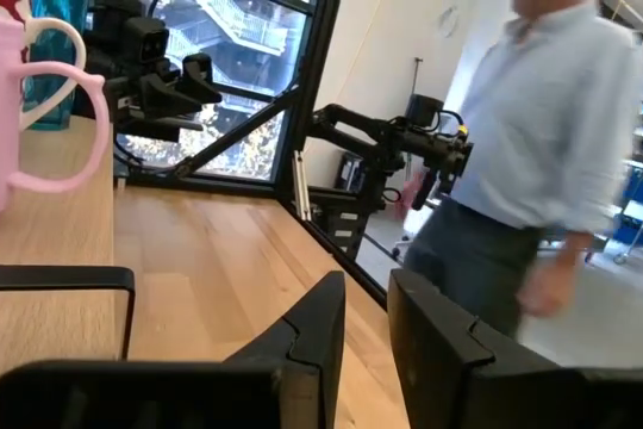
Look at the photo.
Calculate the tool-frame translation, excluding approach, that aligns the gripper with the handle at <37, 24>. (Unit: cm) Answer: Left: 18.7 centimetres, up: 8.7 centimetres.
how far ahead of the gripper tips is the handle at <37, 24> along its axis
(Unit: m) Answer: ~0.158 metres.
